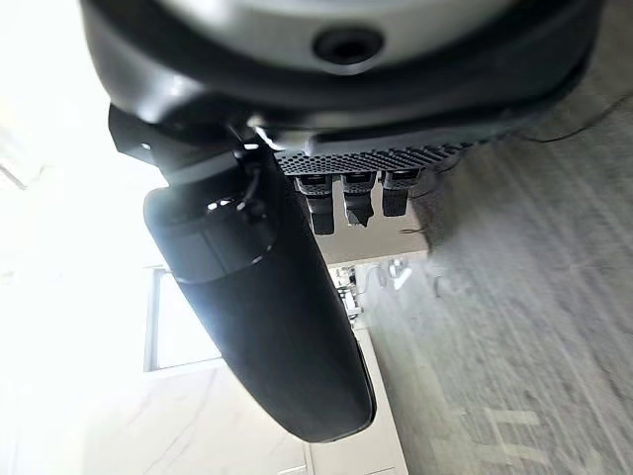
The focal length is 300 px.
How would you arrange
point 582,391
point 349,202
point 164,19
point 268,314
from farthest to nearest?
point 582,391, point 349,202, point 268,314, point 164,19

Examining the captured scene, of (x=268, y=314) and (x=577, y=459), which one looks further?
(x=577, y=459)

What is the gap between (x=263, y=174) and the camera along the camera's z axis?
61 mm

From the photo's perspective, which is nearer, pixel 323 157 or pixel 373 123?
pixel 373 123

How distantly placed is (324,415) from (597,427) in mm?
1157

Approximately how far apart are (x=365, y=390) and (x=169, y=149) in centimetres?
7.6

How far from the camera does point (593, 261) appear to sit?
0.765 m

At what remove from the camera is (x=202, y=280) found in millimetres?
62

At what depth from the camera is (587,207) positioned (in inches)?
30.03

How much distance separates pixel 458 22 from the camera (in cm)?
4.2

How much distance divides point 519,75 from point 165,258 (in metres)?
0.072

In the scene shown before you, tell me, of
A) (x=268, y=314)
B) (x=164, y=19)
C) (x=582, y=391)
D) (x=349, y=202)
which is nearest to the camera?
(x=164, y=19)

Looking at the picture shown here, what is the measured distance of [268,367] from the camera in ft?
0.234

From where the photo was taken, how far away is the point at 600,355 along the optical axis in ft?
2.559

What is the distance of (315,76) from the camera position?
0.048 m

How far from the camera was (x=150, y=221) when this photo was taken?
0.059 m

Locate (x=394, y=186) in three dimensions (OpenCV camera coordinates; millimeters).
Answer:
(42, -32, 159)

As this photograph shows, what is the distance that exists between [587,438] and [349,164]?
4.004 feet

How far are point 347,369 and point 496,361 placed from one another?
4.633 feet

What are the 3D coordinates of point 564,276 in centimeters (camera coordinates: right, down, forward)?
(71.1, 8.5, 85.2)

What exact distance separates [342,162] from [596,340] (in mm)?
1050

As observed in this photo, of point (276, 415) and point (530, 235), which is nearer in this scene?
point (276, 415)

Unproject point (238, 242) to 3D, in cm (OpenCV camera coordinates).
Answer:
(-1.5, -0.1, 5.9)
